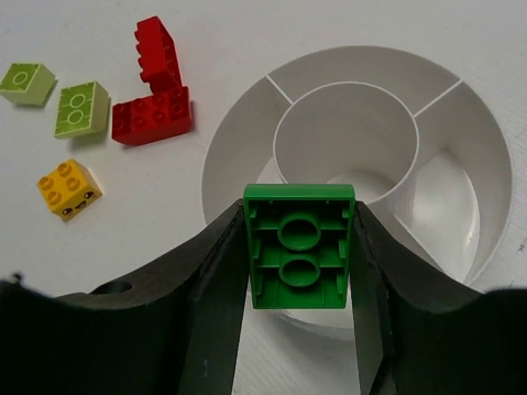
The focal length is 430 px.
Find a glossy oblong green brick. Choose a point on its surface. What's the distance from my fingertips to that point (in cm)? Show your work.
Where the fingertips would meet: at (301, 211), depth ≈ 14.9 cm
Glossy oblong green brick: at (26, 85), depth ≈ 37.2 cm
Forward = object depth - fingertip depth = 37.2 - 14.9 = 22.3 cm
Right of the fingertips ≈ -24.9 cm
Down from the fingertips ≈ -8.5 cm
Distance = √(forward² + right² + down²) = √(22.3² + (-24.9)² + (-8.5)²) = 34.5 cm
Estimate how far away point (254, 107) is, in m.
0.242
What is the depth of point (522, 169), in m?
0.289
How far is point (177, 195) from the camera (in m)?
0.320
